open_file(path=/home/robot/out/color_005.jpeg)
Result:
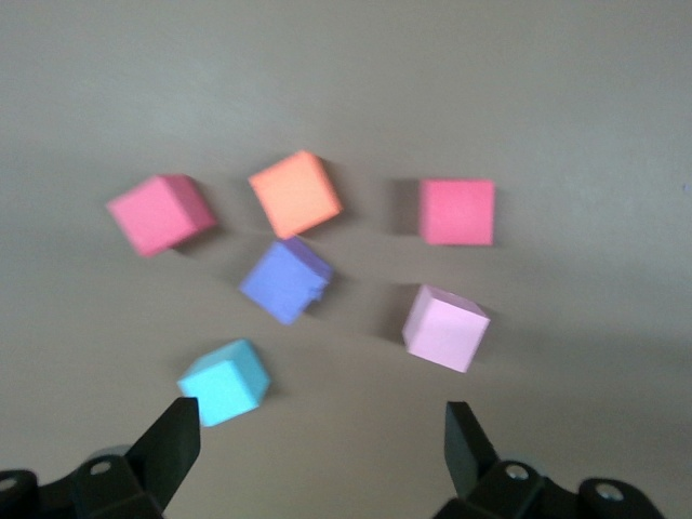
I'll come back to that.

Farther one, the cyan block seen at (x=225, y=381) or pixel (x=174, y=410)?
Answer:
The cyan block seen at (x=225, y=381).
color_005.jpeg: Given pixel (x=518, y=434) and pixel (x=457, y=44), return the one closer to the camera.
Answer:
Pixel (x=457, y=44).
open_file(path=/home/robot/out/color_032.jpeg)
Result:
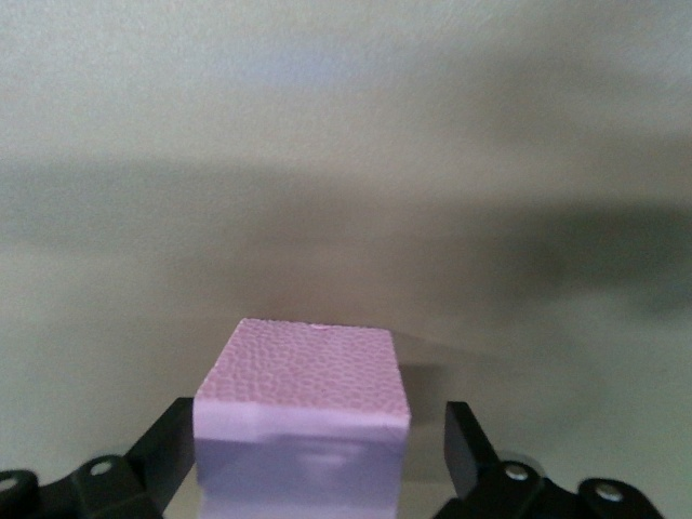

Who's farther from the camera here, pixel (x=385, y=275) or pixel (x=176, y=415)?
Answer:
Pixel (x=385, y=275).
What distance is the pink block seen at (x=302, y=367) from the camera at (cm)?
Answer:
13 cm.
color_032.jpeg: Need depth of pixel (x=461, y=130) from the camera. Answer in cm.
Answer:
14 cm.
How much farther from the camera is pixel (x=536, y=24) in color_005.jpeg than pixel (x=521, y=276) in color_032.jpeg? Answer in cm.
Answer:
25 cm.
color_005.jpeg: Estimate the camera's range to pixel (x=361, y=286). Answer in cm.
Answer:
47 cm.
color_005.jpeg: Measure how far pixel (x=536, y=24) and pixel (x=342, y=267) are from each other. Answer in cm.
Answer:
31 cm.
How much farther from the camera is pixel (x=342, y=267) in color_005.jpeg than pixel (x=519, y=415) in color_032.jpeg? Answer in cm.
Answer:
28 cm.
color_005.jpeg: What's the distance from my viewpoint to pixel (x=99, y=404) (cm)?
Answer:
51 cm.
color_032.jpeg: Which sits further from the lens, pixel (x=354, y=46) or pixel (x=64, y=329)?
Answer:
Pixel (x=64, y=329).
